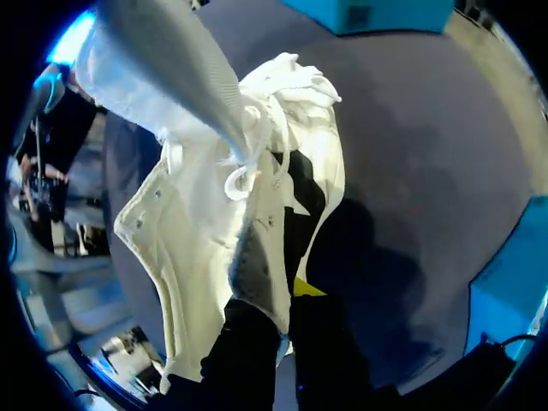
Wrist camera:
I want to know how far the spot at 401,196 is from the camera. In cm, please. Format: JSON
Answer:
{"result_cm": 16.1}
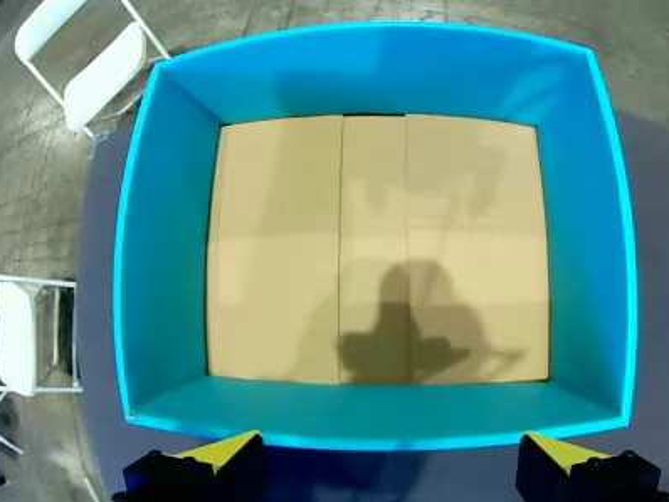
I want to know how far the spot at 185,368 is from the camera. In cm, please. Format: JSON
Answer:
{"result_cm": 30.9}
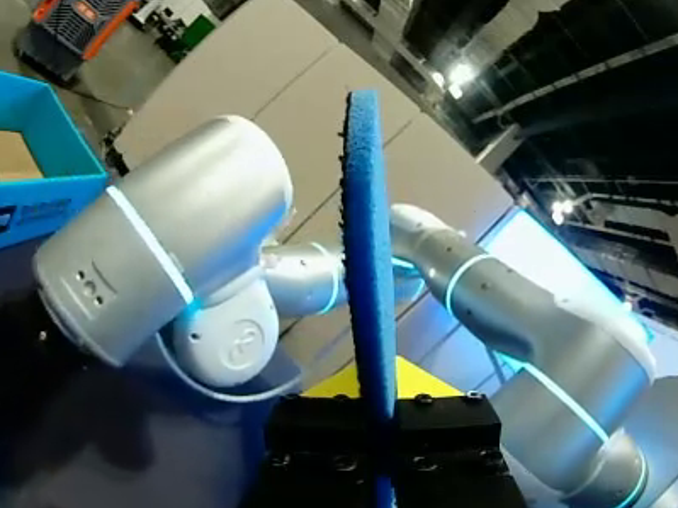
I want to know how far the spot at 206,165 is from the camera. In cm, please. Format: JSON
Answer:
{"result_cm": 21.6}
